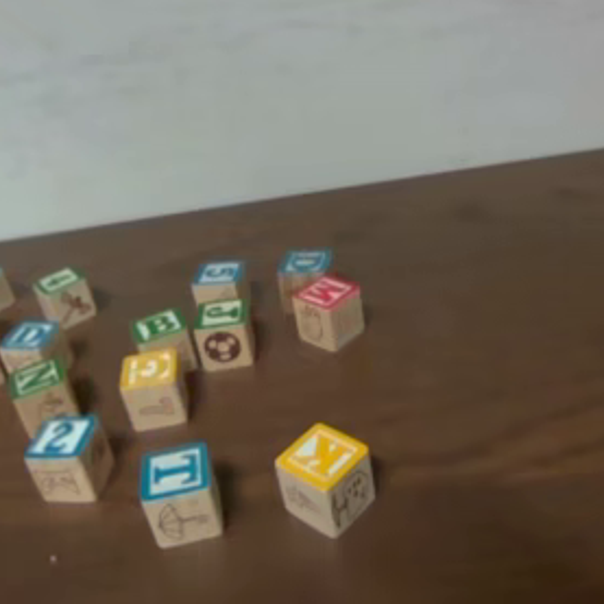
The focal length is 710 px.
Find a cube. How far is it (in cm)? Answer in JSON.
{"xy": [177, 489], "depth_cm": 29.7}
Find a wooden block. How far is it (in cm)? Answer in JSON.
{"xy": [323, 463], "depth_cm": 29.4}
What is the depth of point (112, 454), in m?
0.370
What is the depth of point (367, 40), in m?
0.548
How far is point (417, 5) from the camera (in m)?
0.533
